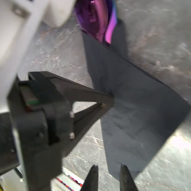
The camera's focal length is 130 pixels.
(1) In gripper-forward terms, how far away is the purple heads at x=97, y=16 from the tips? No need to be exact.
Solution: 107 millimetres.
(2) Across and up/down, how far is the purple heads at x=97, y=16 from where the TCP is pointing? No need to be exact.
Solution: 10 millimetres to the left, 102 millimetres up.
